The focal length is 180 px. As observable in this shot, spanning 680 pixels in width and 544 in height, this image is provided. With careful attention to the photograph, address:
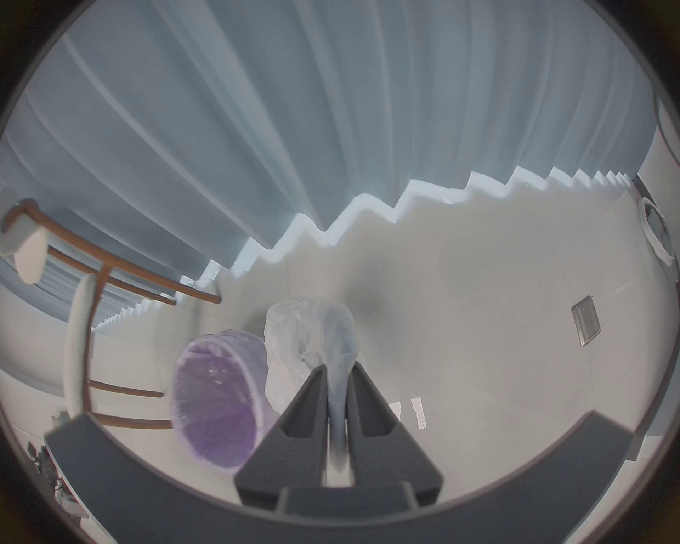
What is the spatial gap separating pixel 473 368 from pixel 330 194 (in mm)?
555

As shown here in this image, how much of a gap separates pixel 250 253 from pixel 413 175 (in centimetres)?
58.9

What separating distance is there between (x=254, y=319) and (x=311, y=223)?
35.0cm

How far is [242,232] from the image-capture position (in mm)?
581

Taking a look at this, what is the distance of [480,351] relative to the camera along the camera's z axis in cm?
33.9

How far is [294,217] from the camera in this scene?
1.887 feet

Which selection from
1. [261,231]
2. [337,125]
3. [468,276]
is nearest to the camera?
[337,125]

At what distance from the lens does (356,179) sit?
1.557 ft

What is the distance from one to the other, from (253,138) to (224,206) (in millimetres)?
174

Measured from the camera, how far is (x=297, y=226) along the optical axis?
59.7 cm

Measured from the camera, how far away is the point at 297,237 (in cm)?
59.0

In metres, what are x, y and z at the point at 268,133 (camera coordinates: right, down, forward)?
(-0.133, -0.259, 0.280)

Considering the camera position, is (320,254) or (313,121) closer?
(313,121)

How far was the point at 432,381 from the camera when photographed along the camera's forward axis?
34.4 cm

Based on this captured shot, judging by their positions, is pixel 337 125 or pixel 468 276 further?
pixel 468 276

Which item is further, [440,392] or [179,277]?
[179,277]

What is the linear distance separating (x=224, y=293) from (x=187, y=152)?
450 millimetres

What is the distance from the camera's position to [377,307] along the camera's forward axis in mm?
443

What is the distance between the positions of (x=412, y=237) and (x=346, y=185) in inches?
9.34

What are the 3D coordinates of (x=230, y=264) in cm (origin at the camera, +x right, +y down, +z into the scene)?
(-39.4, -2.7, 59.8)

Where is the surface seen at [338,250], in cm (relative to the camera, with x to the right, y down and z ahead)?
(-0.5, -6.3, 53.3)

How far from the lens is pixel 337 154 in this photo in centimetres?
38.9

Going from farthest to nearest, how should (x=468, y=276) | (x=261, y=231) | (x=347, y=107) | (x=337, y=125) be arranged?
(x=261, y=231)
(x=468, y=276)
(x=337, y=125)
(x=347, y=107)
